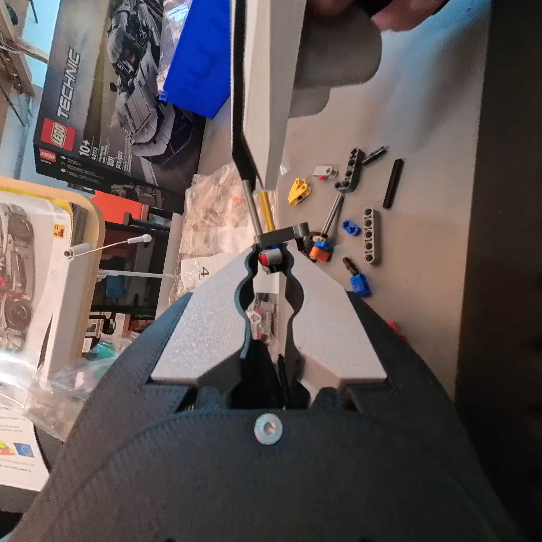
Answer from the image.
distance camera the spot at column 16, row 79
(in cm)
485.5 cm
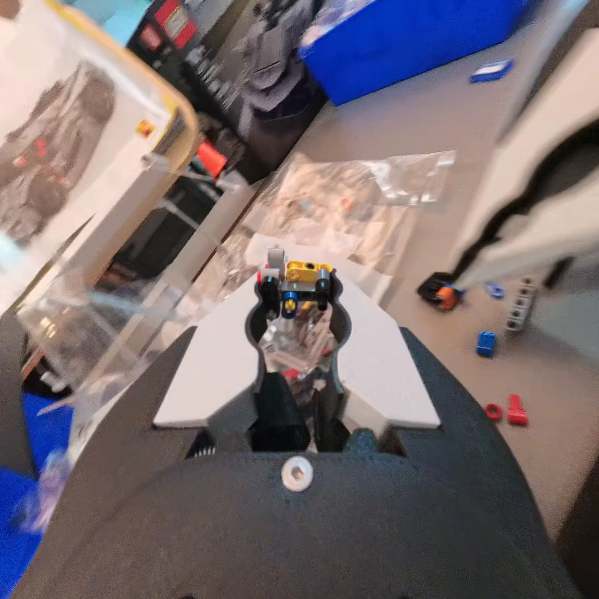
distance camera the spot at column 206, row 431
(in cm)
6.2 cm
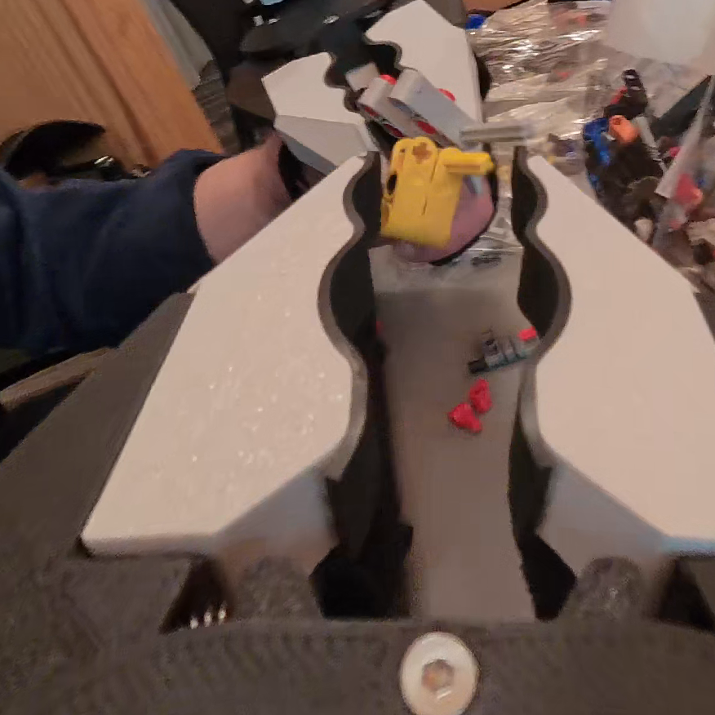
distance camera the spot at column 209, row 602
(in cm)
7.1 cm
